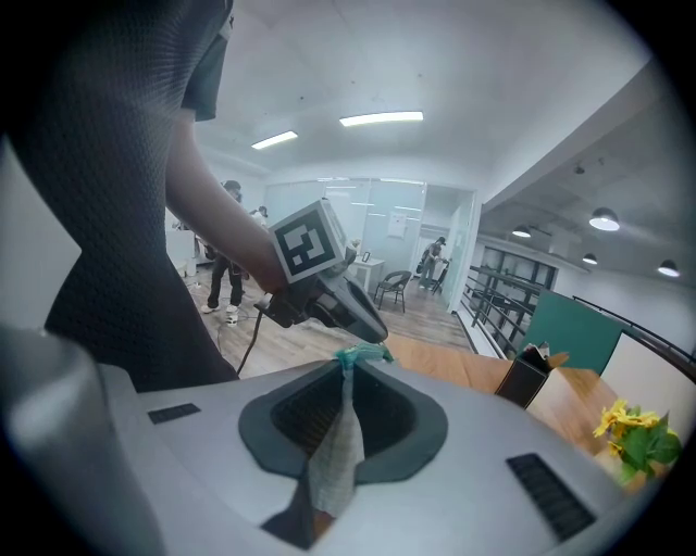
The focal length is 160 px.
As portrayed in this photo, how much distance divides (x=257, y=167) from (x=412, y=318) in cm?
494.4

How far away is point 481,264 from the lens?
14.631 feet

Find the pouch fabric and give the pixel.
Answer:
(335, 457)

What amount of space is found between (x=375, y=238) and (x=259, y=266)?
10.273ft

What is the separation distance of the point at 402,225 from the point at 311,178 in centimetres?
235.3

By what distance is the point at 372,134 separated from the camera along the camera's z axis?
2564 mm

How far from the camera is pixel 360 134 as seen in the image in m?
2.624

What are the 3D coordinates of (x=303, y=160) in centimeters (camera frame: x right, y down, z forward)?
(-110.3, -289.1, 339.0)

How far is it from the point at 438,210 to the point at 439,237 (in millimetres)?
663

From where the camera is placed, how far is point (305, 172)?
3.441m

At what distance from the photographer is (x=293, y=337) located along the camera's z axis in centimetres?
161.4

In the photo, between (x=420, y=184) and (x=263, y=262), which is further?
(x=420, y=184)

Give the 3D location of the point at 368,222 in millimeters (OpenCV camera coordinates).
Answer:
(367, -1142, 3150)

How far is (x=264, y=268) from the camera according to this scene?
174 millimetres

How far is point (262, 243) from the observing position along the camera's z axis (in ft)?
0.542

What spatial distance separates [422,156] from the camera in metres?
2.518

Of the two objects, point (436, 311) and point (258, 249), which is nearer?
point (258, 249)

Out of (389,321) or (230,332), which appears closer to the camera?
(230,332)
